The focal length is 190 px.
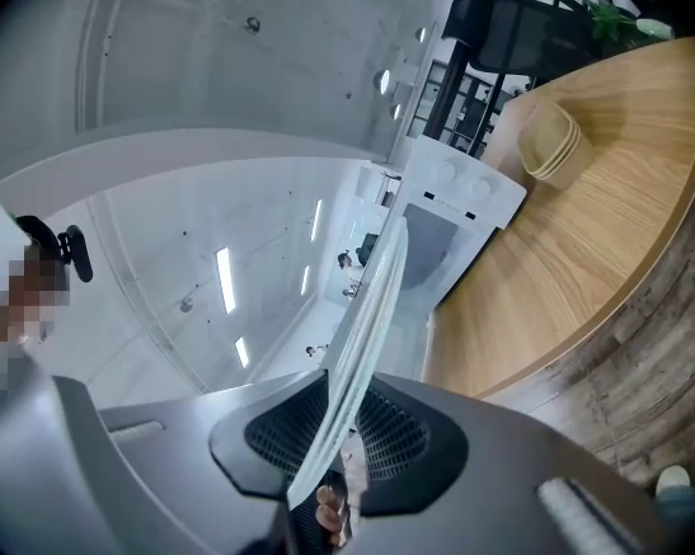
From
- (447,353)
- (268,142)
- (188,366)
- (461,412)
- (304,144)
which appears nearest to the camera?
(461,412)

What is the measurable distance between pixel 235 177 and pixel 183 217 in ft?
3.45

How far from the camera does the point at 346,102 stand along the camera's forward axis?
298.2cm

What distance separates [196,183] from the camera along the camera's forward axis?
2.14 metres

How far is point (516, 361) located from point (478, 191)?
0.990ft

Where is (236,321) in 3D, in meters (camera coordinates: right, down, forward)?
(-2.623, 1.056, 4.144)

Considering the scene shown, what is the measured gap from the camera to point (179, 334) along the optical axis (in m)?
2.75

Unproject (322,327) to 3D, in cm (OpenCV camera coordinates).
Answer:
(-83.3, 162.4, 615.3)

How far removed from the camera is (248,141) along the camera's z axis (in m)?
1.15

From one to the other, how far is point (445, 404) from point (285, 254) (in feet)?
16.64

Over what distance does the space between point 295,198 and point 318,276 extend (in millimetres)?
2899

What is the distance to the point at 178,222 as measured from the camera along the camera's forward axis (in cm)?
216.4

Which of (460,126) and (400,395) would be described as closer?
(400,395)

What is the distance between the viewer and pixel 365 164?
4.78 meters

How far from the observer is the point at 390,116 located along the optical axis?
185.14 inches

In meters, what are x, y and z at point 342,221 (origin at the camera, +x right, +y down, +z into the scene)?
(-0.152, -1.672, 5.613)

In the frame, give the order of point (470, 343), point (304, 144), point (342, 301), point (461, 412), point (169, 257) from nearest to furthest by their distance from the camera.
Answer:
point (461, 412), point (470, 343), point (304, 144), point (169, 257), point (342, 301)

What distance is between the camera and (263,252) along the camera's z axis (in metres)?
4.04

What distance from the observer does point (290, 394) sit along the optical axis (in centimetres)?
7.5

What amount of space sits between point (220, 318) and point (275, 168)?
3272mm

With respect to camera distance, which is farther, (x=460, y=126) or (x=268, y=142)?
(x=460, y=126)

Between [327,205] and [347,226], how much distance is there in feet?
2.83

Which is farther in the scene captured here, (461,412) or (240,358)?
(240,358)
